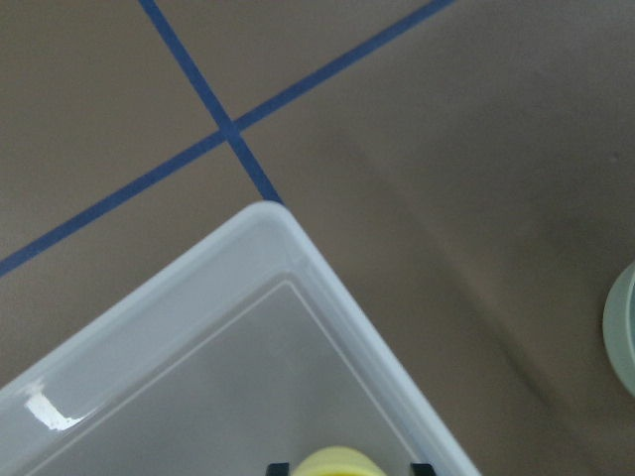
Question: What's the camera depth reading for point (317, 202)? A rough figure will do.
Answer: around 319 millimetres

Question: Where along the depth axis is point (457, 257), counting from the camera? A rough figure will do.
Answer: around 313 millimetres

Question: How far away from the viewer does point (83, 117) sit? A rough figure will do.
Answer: around 334 millimetres

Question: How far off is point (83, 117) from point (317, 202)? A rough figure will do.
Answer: around 182 millimetres

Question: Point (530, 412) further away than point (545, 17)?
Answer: no

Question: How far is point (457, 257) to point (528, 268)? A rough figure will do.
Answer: around 48 millimetres

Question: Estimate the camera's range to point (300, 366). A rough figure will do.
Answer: around 297 millimetres

